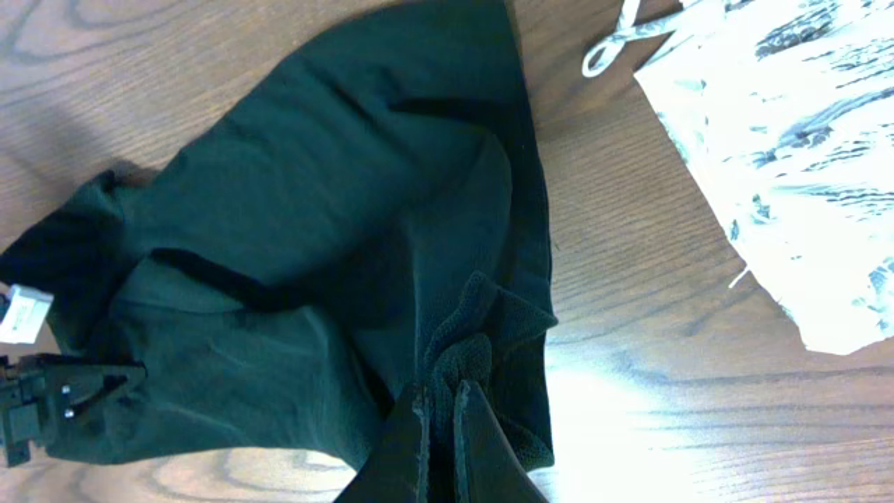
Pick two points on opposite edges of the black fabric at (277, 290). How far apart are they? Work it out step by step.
Actual size ≈ 33.4 cm
Edges: (277, 67), (277, 446)
Apparent size = 446 - 67 = 379 px
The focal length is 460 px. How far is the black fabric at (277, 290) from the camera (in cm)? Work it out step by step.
Distance from the camera = focal length · actual size / apparent size = 460 · 33.4 / 379 = 40.5 cm
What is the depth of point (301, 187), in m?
0.38
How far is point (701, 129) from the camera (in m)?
0.30
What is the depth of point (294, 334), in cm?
38.2
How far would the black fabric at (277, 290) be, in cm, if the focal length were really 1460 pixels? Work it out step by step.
Distance from the camera = focal length · actual size / apparent size = 1460 · 33.4 / 379 = 128.7 cm
